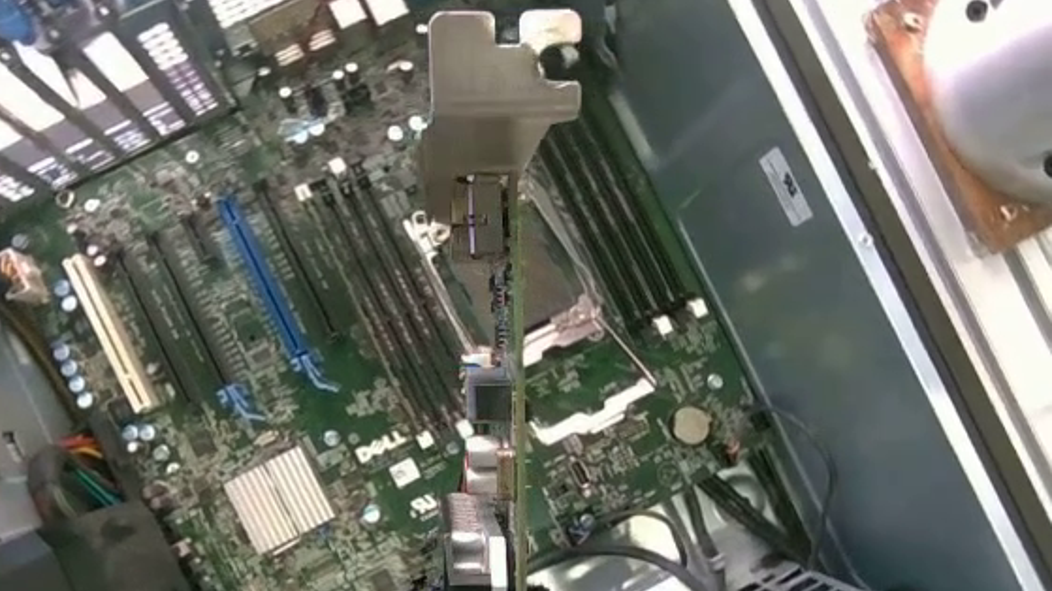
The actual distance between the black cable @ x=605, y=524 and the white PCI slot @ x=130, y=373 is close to 25.4 cm.
